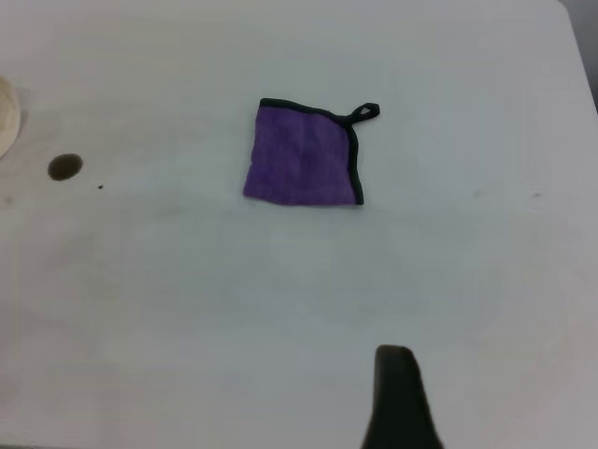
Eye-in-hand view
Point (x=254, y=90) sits 61.7cm from the camera.
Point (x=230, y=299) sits 49.7cm from the camera.
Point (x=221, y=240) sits 52.5cm from the camera.
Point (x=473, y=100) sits 61.4cm from the camera.
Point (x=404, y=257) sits 51.9cm from the camera.
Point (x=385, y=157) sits 57.5cm from the camera.
